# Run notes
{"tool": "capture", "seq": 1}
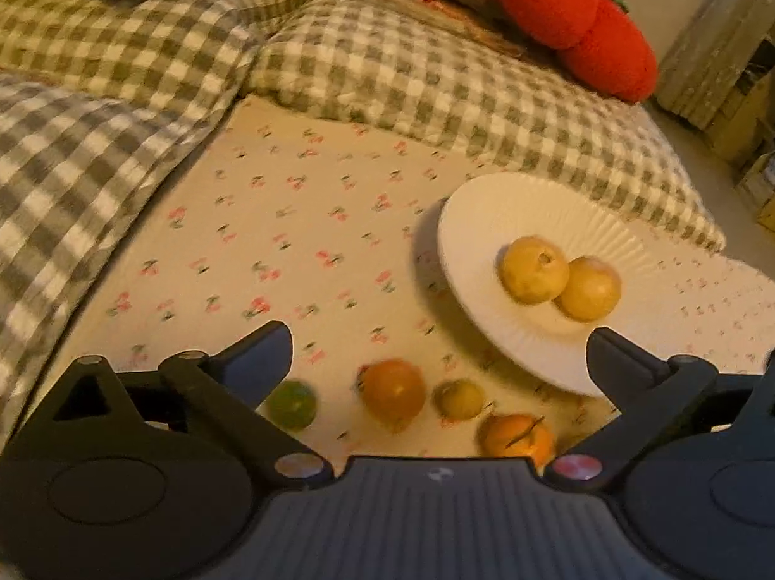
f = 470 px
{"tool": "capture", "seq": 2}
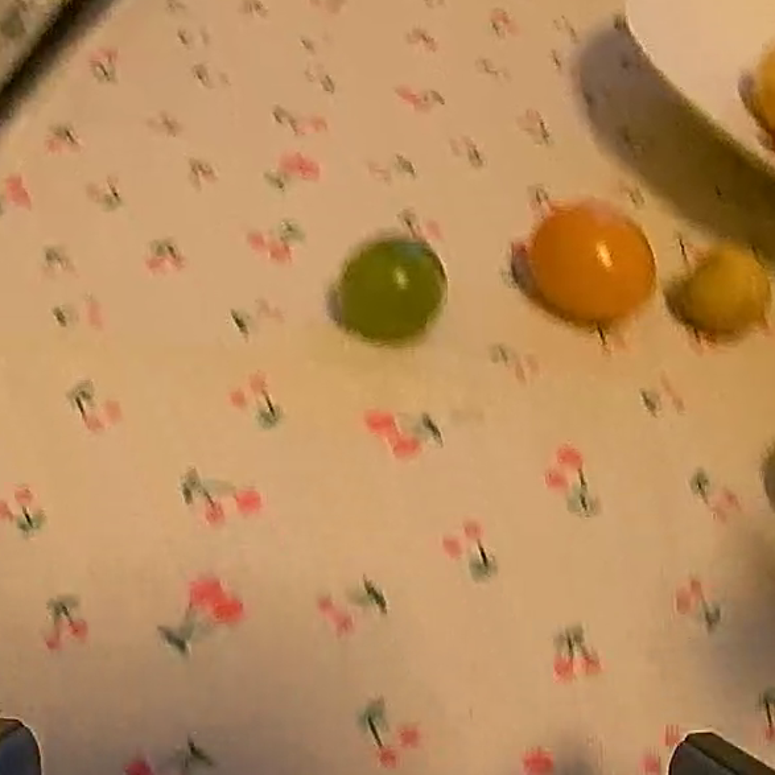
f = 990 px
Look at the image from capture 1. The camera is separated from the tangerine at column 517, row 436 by 0.239 m.
